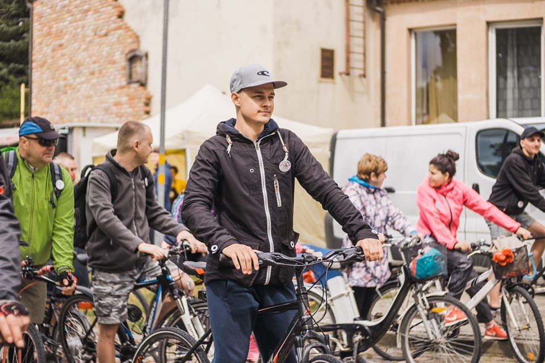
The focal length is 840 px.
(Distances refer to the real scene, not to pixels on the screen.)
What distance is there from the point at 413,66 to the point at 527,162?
31.4ft

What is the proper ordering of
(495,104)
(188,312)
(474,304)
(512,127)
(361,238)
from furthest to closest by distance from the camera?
(495,104), (512,127), (474,304), (188,312), (361,238)

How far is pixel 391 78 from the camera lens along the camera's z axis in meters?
17.5

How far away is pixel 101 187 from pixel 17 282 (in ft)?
9.58

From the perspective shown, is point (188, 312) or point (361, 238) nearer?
point (361, 238)

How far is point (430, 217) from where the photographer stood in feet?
22.3

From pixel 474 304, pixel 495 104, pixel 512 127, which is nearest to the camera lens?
pixel 474 304

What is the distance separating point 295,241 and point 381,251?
48 cm

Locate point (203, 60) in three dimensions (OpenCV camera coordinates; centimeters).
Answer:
(-144, -253, 1764)

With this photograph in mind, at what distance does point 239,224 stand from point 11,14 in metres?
14.7

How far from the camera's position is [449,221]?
6828 millimetres

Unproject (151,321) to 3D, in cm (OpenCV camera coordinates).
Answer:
(-82, 96, 576)

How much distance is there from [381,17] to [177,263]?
43.0 ft

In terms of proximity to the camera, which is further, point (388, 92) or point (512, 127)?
point (388, 92)

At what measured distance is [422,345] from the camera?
6094mm

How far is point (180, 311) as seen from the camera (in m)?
5.18

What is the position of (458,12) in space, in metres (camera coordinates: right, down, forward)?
(3.63, -3.29, 16.42)

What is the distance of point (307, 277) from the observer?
22.9 feet

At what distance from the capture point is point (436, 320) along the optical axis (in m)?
6.01

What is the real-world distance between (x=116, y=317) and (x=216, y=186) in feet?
6.77

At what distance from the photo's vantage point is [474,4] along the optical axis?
16219mm

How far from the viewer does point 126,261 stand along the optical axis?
5461 mm

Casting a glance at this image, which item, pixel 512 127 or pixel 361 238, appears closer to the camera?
pixel 361 238
